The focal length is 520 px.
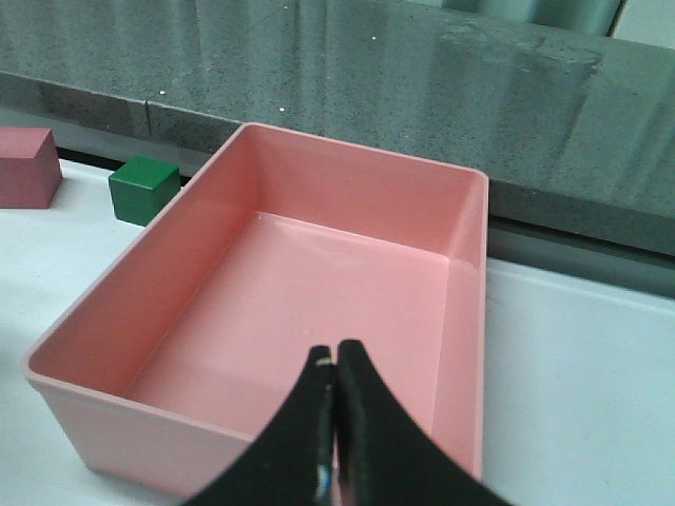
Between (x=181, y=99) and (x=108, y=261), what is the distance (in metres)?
0.188

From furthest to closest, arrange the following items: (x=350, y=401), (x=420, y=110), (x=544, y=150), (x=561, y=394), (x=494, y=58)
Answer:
(x=494, y=58), (x=420, y=110), (x=544, y=150), (x=561, y=394), (x=350, y=401)

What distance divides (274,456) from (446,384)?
32.6 centimetres

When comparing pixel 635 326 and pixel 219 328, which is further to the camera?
pixel 635 326

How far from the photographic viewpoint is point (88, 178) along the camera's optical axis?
574mm

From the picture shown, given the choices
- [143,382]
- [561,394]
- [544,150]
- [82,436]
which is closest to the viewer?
[82,436]

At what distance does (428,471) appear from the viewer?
6.7cm

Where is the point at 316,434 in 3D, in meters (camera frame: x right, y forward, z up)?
(-0.003, 0.077, -0.029)

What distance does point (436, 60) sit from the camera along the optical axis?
2.451 ft

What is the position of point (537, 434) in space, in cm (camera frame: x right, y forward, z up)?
(15.3, 39.3, -14.6)

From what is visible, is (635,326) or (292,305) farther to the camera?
(635,326)

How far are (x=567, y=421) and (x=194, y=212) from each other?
338 mm

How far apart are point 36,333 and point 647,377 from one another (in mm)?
505

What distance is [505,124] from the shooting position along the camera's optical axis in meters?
0.602

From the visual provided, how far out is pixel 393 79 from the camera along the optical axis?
67.5cm

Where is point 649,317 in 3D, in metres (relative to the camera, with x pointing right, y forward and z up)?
(0.307, 0.510, -0.075)

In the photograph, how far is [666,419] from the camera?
1.375 feet

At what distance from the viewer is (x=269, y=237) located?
52.9 cm

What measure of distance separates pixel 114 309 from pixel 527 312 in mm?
362

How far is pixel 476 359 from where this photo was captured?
1.041ft

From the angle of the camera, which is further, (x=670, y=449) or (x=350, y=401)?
(x=670, y=449)

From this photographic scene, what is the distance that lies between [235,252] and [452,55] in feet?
1.573

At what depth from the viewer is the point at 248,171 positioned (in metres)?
0.519
